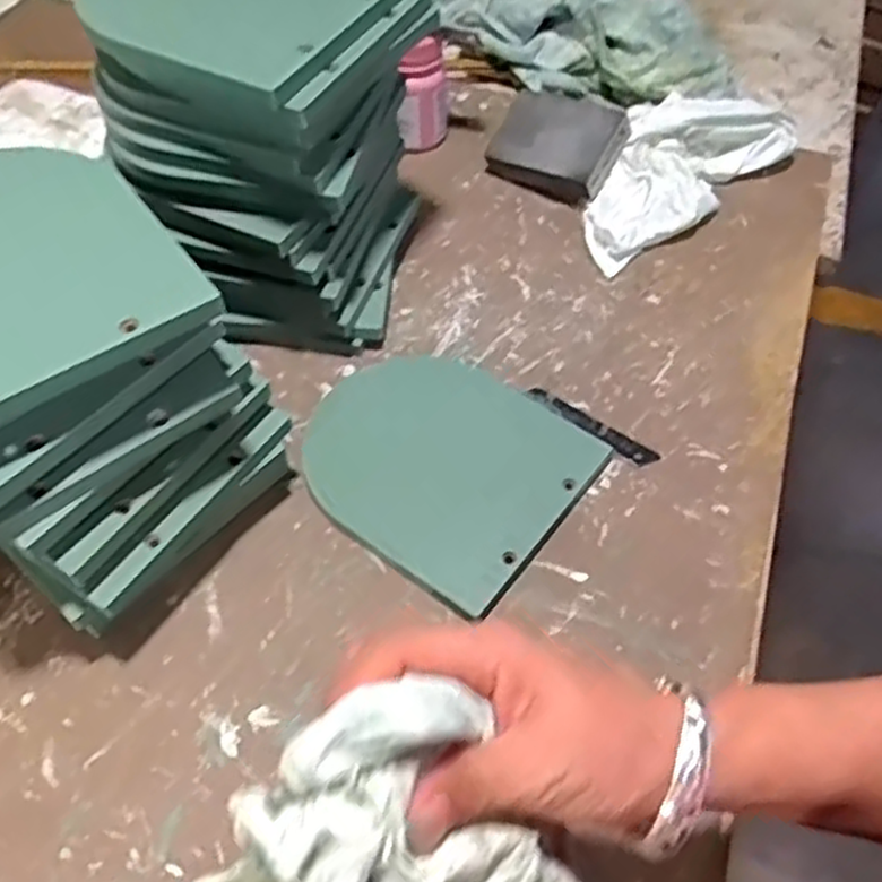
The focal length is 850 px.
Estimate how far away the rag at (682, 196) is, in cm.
68.0
